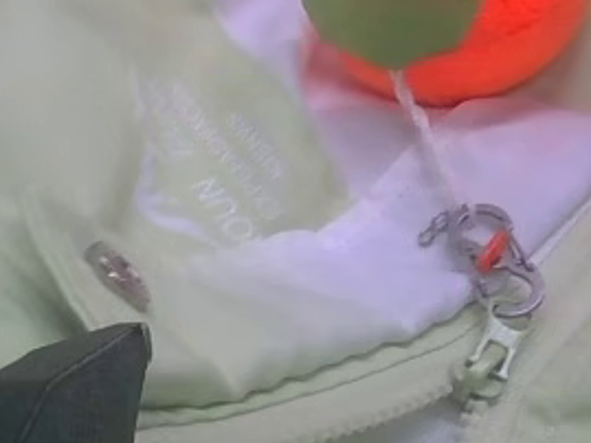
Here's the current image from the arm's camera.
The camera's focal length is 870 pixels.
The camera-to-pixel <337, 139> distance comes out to eight inches.
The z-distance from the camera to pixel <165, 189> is seven inches.
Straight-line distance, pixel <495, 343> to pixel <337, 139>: three inches.
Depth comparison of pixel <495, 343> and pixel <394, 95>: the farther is pixel <394, 95>.
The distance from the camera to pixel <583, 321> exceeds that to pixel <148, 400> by one inch.
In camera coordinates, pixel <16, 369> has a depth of three inches.
